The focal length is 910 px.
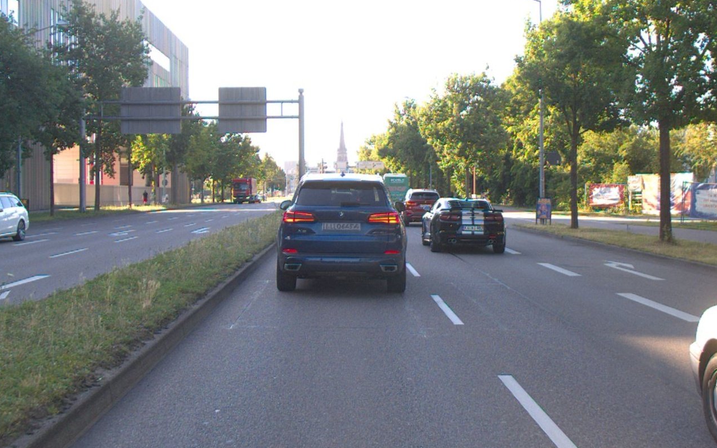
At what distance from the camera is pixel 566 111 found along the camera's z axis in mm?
36768

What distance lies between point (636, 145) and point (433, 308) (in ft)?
184

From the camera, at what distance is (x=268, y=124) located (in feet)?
203

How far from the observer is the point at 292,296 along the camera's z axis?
1331 cm

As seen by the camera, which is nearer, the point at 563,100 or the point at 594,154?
the point at 563,100

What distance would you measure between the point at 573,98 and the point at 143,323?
2785cm

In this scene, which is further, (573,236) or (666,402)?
(573,236)

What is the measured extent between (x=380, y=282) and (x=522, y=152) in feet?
221

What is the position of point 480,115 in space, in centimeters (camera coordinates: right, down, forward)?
(837, -707, 6209)

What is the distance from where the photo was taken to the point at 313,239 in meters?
12.7

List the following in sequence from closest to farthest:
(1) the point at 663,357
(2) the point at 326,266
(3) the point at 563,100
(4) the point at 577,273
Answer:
(1) the point at 663,357 → (2) the point at 326,266 → (4) the point at 577,273 → (3) the point at 563,100

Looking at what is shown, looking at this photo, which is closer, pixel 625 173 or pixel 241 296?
pixel 241 296

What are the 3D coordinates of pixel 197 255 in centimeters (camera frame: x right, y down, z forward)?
(-297, 55, 1690)

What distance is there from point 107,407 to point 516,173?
71.4 metres

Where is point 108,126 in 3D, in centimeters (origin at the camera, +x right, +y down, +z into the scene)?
(-1780, -656, 6473)

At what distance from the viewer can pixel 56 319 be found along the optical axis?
8.62m

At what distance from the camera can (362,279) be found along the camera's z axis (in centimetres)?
1309

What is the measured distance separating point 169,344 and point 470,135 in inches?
2140

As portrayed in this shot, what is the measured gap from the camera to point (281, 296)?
43.7 ft

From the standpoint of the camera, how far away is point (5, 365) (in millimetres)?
6451

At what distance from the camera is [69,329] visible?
831cm

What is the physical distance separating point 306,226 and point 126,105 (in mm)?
51489

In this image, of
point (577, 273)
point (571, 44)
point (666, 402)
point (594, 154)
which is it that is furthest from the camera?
point (594, 154)
